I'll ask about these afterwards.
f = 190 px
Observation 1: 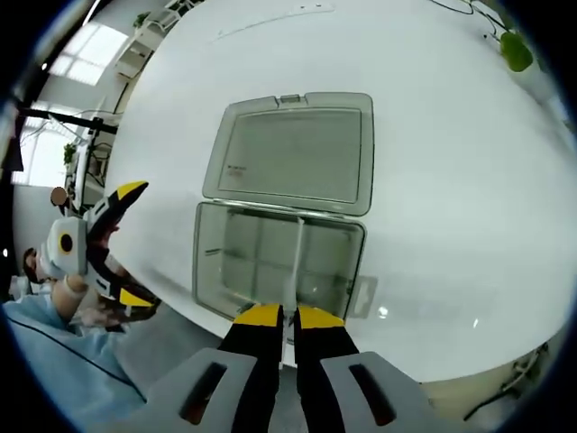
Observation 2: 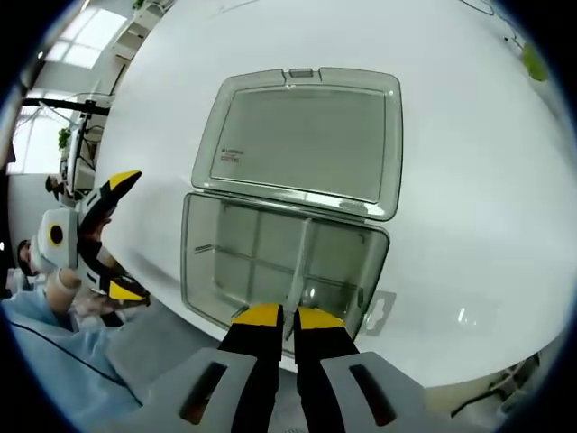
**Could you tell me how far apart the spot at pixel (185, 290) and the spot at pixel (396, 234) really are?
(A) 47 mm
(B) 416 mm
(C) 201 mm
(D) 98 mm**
C

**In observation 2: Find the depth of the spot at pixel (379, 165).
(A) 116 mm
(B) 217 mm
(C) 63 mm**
A

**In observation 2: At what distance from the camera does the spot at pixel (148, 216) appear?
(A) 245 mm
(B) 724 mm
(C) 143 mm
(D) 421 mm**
A

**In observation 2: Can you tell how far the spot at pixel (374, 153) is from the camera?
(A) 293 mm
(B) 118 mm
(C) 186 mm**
B

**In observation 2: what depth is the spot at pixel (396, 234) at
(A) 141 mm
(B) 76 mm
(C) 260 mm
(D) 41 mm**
A

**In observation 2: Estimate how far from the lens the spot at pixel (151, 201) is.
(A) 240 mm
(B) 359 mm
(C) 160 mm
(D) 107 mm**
A

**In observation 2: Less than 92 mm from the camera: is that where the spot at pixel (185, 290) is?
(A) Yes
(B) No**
B

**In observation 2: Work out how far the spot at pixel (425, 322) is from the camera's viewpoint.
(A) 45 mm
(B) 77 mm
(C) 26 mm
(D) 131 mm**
D

